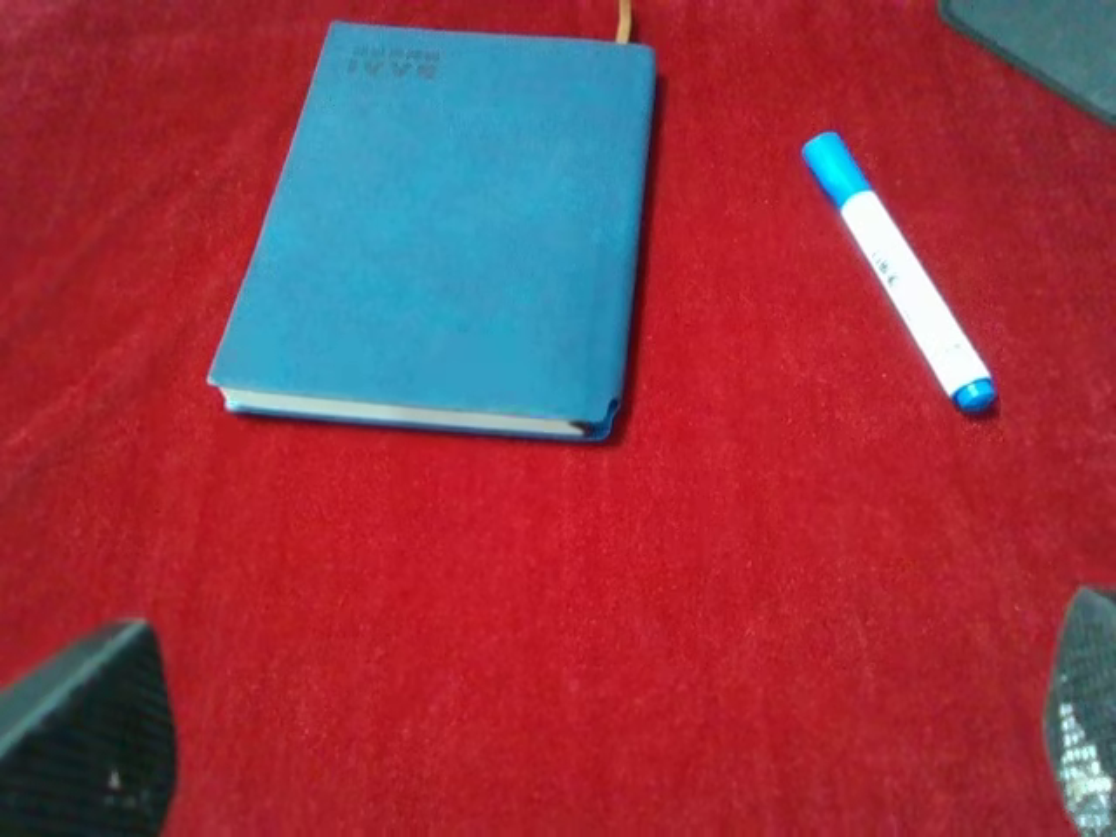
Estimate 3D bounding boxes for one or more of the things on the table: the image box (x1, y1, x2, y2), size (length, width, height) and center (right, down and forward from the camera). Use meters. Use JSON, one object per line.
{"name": "blue and white marker", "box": [802, 133, 996, 413], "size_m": [0.139, 0.016, 0.019], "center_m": [0.132, -0.059, 0.422]}

